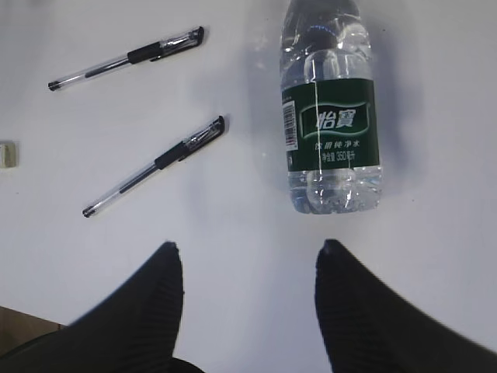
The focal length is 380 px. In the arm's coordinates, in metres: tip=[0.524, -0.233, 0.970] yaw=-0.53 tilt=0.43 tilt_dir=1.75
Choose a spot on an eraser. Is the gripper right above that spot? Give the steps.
Eraser: at (8, 148)
Spot straight below the gripper: (299, 193)
Offset right in the image ≈ -0.277 m
Offset up in the image ≈ 0.024 m
Image right, in the arm's axes = (cos(yaw), sin(yaw)) = (cos(-0.53), sin(-0.53)) = (0.863, -0.506)
Image up, in the arm's axes = (-sin(yaw), cos(yaw)) = (0.506, 0.863)
Move = offset right · image right + offset up · image up = -0.277 · (0.863, -0.506) + 0.024 · (0.506, 0.863) = (-0.227, 0.161) m
Goal = tip + move = (0.524, -0.233) + (-0.227, 0.161) = (0.297, -0.072) m
Distance to move = √((-0.227)² + 0.161²) = 0.278 m
Lined up (within 0.02 m)? 0.278 ≥ 0.02, so no
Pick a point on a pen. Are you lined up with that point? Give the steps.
Pen: at (204, 136)
Spot straight below the gripper: (299, 193)
Offset right in the image ≈ -0.082 m
Offset up in the image ≈ 0.035 m
Image right, in the arm's axes = (cos(yaw), sin(yaw)) = (cos(-0.53), sin(-0.53)) = (0.863, -0.506)
Image up, in the arm's axes = (-sin(yaw), cos(yaw)) = (0.506, 0.863)
Move = offset right · image right + offset up · image up = -0.082 · (0.863, -0.506) + 0.035 · (0.506, 0.863) = (-0.053, 0.072) m
Goal = tip + move = (0.524, -0.233) + (-0.053, 0.072) = (0.471, -0.161) m
Distance to move = √((-0.053)² + 0.072²) = 0.089 m
Lined up (within 0.02 m)? 0.089 ≥ 0.02, so no
